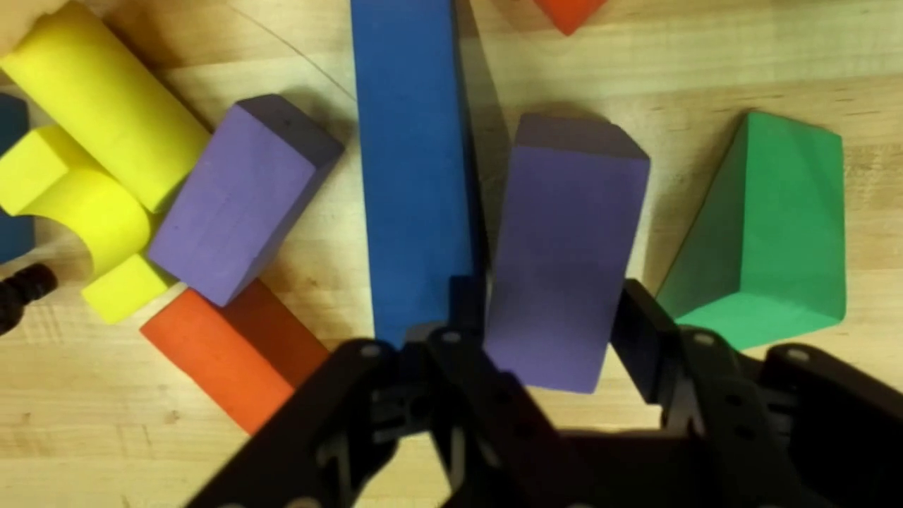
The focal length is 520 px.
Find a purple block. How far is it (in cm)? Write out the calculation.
Pixel: (578, 171)
Edges: (499, 239), (626, 265)
Apparent size = √((626 - 499)² + (265 - 239)²) = 130 px
Real size ≈ 3.6 cm
Depth = focal length × real size / apparent size = 520 × 3.6 / 130 = 14.4 cm
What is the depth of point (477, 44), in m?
0.20
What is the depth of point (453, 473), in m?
0.11
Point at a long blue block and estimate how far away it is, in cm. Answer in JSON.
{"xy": [421, 196], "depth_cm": 17.7}
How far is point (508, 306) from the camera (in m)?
0.15
